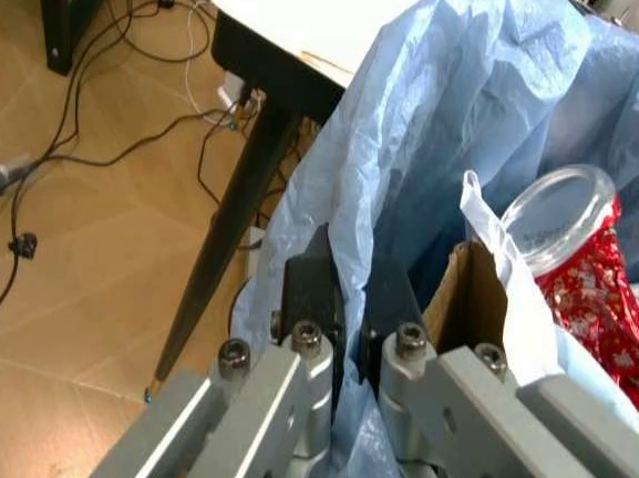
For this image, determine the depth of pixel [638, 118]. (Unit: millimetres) Approx. 158 mm.
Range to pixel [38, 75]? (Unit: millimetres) Approx. 1023 mm.
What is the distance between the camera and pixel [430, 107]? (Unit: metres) Approx. 0.140 m.
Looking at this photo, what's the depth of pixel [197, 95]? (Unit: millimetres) Approx. 1273 mm.
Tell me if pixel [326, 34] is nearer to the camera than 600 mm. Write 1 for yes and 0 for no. 1
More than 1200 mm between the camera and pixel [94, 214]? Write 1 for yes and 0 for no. 0
